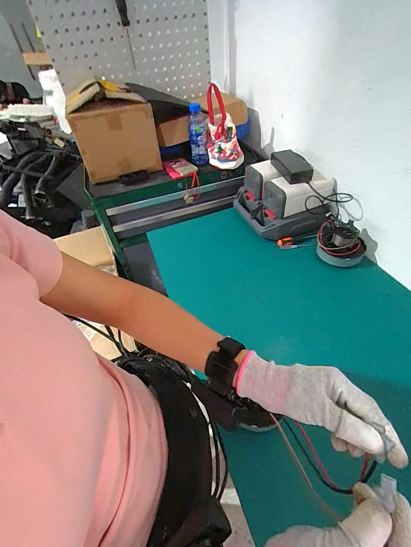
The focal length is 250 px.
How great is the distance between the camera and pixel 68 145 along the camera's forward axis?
6.105 ft

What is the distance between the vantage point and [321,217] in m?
0.806

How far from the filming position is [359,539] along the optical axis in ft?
0.615

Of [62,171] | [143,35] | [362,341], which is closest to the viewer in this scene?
[362,341]

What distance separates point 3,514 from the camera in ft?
0.413

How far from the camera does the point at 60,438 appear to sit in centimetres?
16.1

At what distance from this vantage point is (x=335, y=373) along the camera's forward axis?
255mm

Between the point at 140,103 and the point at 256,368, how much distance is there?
937mm

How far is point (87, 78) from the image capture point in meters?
0.962

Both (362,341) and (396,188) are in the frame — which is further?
(362,341)

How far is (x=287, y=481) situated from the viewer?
0.422 meters

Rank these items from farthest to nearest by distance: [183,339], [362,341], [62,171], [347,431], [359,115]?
[62,171], [359,115], [362,341], [183,339], [347,431]

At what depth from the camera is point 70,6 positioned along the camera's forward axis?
0.882m

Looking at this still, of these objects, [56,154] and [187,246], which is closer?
[187,246]

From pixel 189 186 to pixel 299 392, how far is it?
0.866 m

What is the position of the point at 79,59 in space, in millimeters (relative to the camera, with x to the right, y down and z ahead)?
(-485, -825, 975)

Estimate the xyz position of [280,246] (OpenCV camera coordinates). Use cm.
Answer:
(24.5, -8.8, 83.0)

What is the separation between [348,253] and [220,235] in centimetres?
44.7

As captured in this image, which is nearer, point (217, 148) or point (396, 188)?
point (396, 188)

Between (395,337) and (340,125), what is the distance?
75.0cm

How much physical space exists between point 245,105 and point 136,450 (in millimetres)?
1224

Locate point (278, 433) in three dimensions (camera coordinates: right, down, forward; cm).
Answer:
(13.3, 29.4, 46.2)

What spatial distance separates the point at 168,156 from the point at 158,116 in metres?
0.147
